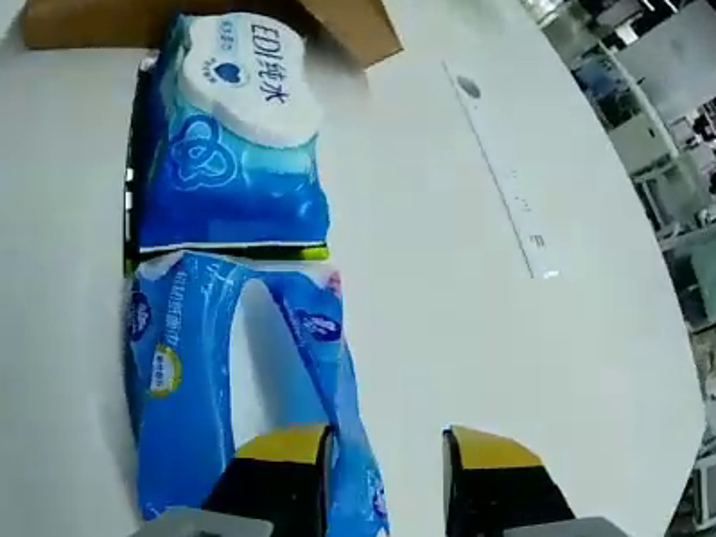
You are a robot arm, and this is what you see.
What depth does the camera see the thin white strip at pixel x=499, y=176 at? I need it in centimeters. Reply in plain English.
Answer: Along the camera's viewing axis, the thin white strip at pixel x=499, y=176 is 37.4 centimeters out.
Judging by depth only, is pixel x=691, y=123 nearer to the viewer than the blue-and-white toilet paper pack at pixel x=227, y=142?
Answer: No
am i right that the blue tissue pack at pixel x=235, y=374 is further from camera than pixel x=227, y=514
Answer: Yes
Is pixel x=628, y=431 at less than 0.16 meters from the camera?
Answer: No
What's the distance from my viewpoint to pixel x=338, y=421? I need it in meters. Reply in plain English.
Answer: The camera is separated from pixel x=338, y=421 by 0.133 meters.
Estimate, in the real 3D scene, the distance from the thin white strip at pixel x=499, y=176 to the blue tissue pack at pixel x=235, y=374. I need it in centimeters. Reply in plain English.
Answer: A string stretched from the thin white strip at pixel x=499, y=176 to the blue tissue pack at pixel x=235, y=374 would measure 34.1 centimeters.
